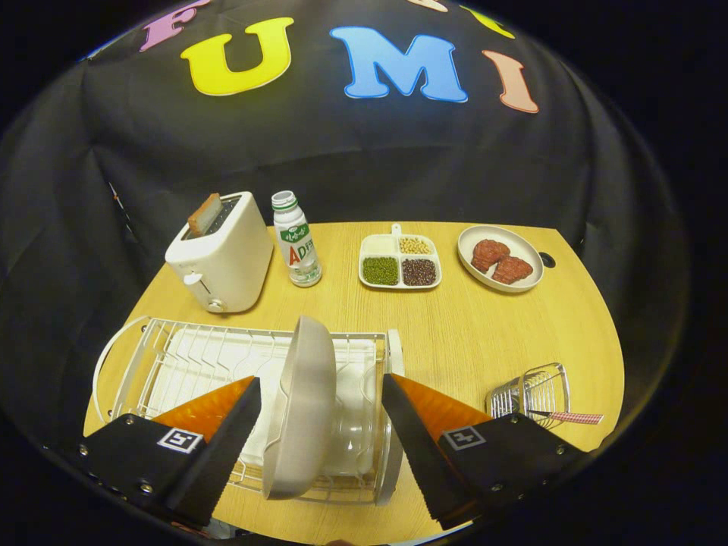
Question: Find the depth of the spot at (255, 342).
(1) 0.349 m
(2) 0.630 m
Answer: 1

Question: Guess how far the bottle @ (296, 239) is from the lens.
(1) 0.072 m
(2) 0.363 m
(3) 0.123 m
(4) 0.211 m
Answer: 2

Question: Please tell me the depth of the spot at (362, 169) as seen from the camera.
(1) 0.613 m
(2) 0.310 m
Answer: 1

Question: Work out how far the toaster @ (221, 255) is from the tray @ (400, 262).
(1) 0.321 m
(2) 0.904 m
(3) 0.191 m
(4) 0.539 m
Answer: 1

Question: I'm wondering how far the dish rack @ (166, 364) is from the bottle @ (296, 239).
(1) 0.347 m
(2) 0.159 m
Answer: 1

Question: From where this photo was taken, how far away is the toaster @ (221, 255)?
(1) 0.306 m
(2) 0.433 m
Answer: 1

